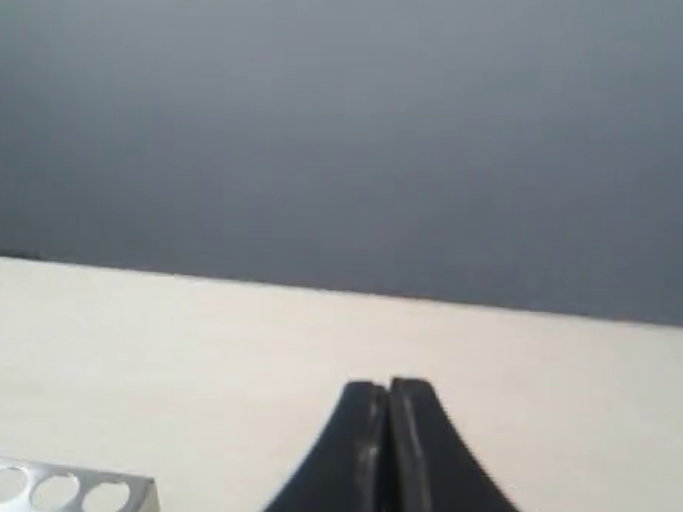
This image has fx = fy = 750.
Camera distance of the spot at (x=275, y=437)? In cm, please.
52.5 centimeters or so.
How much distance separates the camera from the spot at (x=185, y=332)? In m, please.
Depth: 0.636 meters.
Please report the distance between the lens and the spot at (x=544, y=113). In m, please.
Looks like 0.782 meters.
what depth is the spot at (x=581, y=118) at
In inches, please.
Maybe 30.5 inches.
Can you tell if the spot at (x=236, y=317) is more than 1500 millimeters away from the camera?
no
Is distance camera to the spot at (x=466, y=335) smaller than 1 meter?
yes
